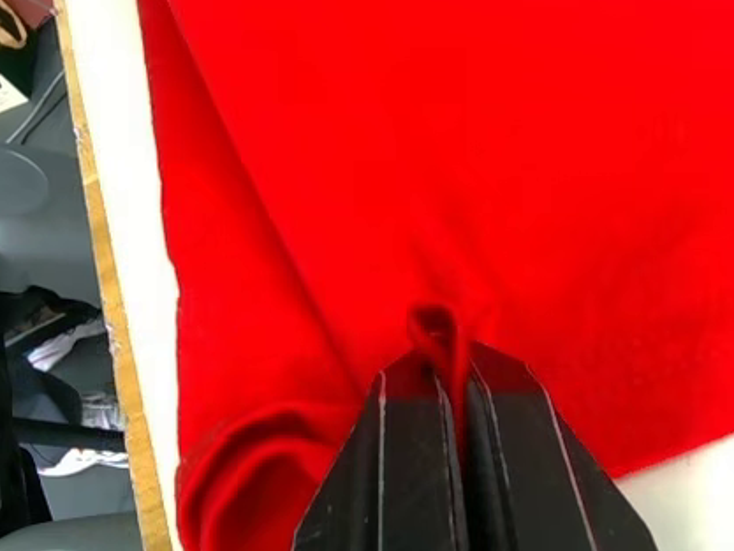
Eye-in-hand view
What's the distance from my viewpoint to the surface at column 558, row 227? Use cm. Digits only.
11.7
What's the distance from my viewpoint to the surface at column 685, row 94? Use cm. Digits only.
13.2
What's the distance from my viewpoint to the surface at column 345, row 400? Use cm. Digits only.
10.8
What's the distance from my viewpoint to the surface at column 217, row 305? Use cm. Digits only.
12.7
